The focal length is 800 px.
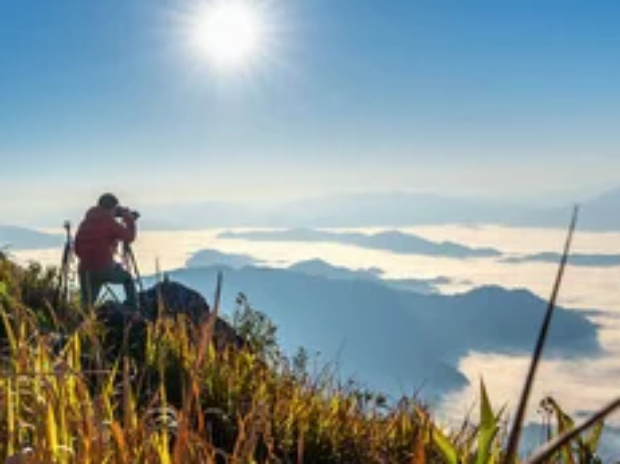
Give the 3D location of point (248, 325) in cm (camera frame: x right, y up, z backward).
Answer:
(-73, -106, -906)

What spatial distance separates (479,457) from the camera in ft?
12.1

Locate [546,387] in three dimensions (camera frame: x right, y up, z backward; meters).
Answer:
(0.97, -0.68, -3.81)

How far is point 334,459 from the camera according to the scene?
461 centimetres

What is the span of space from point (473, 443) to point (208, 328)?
2887 millimetres

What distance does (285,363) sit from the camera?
5.69m

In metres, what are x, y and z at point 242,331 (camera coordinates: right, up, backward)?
(-0.77, -1.10, -8.86)

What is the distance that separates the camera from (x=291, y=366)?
5.68 metres

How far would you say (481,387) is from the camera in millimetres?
3749

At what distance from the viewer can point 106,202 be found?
37.4 ft

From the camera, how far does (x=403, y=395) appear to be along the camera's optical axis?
497 centimetres

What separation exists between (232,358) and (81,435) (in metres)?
3.46

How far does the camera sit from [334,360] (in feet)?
18.0

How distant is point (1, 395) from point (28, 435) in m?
0.38

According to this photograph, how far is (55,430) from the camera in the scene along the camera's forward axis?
2.40 m

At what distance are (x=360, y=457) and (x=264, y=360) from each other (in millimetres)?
1595
